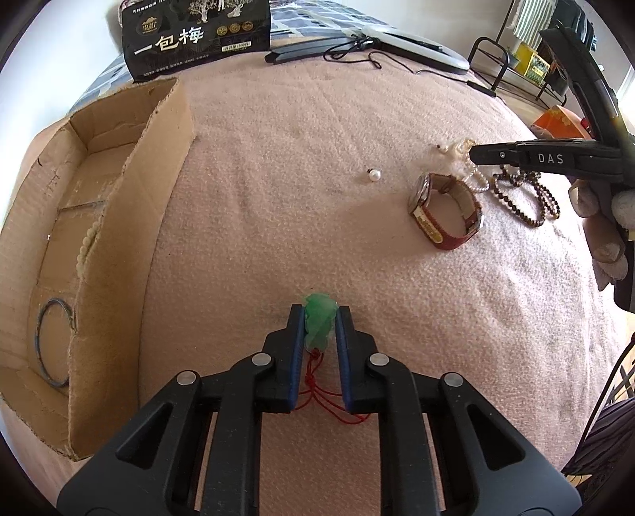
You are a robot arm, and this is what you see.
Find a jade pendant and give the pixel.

(320, 322)

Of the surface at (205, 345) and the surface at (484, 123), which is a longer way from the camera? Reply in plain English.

That's the surface at (484, 123).

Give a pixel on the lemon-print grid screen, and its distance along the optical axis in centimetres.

I can't answer that: there isn't a lemon-print grid screen in the photo.

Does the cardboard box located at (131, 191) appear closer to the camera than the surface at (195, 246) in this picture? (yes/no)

Yes

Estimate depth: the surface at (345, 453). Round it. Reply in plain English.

10 centimetres, roughly.

